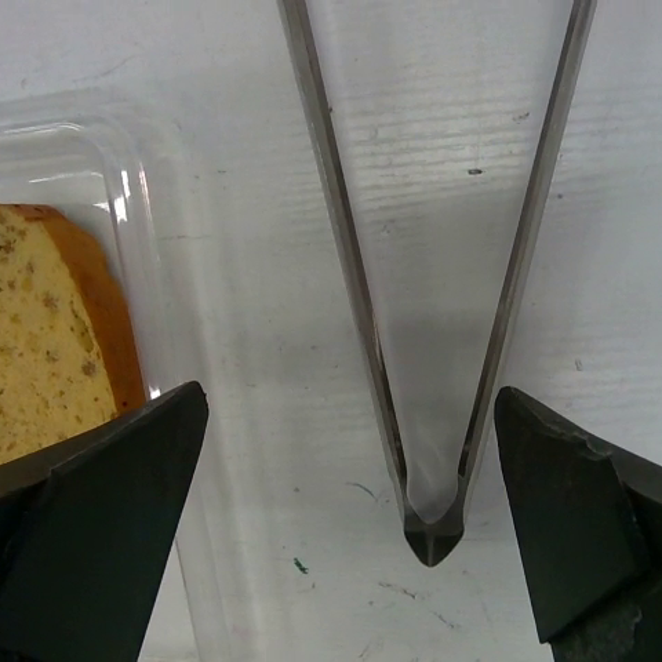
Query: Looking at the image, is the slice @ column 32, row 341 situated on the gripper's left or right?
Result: Left
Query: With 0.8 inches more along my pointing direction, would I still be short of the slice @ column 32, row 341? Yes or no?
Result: Yes
